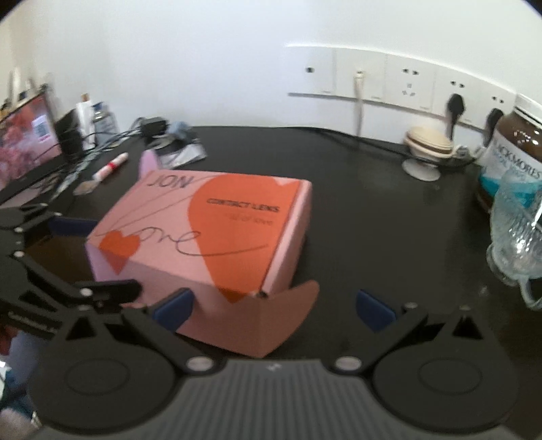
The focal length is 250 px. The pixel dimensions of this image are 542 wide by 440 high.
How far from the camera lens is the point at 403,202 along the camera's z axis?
0.884ft

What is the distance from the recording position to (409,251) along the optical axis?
0.219 m

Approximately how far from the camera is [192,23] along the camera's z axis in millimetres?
352

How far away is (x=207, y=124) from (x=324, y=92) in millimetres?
271

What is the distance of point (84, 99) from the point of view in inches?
22.18

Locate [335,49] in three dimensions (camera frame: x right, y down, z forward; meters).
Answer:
(0.103, -0.294, 0.319)

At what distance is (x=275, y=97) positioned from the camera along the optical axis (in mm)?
419

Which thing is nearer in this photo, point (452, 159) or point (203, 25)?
point (452, 159)

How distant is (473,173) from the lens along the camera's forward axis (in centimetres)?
31.0

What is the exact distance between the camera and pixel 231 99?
1.481 ft

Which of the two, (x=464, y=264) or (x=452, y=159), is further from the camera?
(x=452, y=159)

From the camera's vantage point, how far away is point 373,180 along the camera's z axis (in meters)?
0.305

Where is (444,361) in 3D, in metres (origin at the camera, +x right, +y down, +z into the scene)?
(0.045, 0.034, 0.047)

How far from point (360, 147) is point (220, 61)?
0.313 metres

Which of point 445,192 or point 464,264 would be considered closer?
point 464,264

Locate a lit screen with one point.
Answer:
(25, 135)

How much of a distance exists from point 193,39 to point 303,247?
466 millimetres

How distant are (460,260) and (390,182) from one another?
13.9cm
